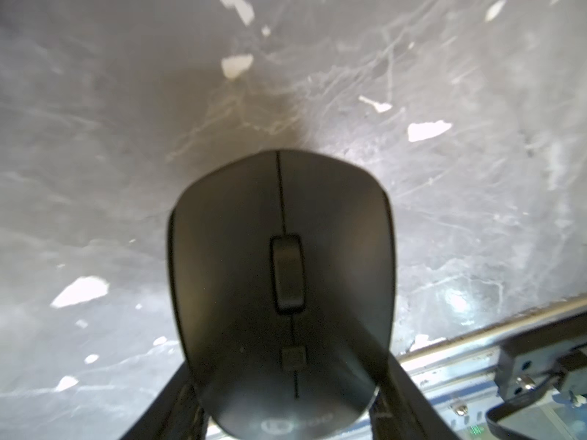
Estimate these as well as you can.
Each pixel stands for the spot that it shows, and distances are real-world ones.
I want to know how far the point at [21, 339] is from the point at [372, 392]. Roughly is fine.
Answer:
Roughly 16 cm
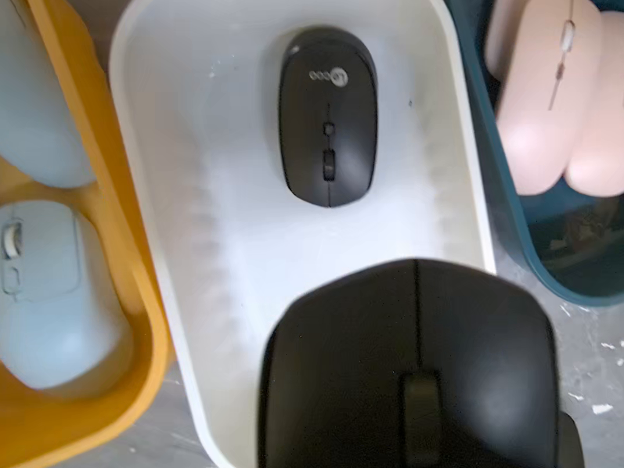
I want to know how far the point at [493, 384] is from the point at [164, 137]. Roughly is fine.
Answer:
Roughly 21 cm
